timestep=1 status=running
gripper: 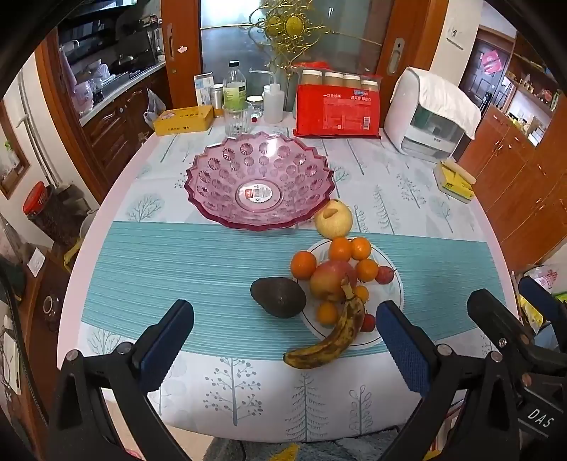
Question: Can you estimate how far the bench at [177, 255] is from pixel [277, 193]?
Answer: Approximately 0.234 m.

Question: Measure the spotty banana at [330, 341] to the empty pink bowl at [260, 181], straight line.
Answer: Approximately 0.347 m.

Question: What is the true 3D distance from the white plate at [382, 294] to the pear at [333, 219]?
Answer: Approximately 0.157 m.

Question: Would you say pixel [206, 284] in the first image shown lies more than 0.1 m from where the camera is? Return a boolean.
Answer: True

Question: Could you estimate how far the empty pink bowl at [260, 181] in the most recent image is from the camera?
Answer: Approximately 0.464 m.

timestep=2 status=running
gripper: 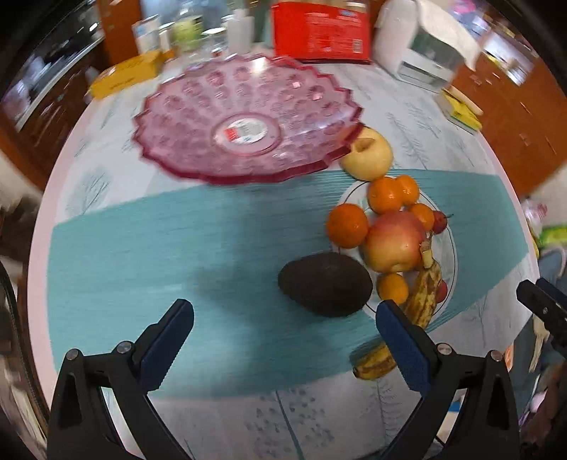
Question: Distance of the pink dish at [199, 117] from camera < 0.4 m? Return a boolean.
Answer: True

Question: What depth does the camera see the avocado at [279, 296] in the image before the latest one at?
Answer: Approximately 0.286 m.

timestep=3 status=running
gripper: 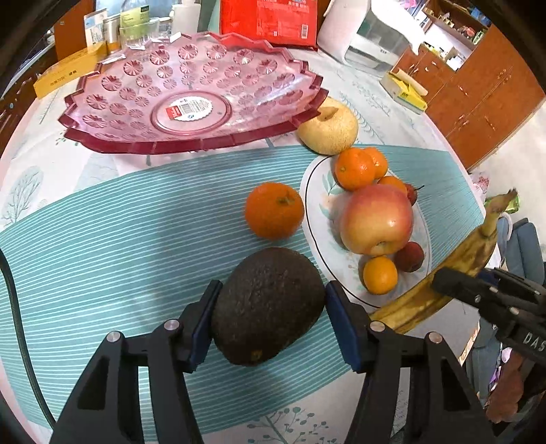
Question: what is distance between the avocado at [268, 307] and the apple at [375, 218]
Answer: Approximately 0.105 m.

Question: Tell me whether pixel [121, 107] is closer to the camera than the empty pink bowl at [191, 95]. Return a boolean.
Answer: True

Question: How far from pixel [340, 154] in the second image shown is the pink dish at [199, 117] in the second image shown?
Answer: Approximately 0.217 m.

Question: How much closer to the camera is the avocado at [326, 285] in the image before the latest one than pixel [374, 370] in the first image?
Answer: 0.112 m.

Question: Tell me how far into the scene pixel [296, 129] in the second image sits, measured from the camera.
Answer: Approximately 0.254 m.

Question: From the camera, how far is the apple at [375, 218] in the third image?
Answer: Approximately 0.142 m.

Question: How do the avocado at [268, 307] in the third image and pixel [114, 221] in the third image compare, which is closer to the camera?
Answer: The avocado at [268, 307] in the third image.

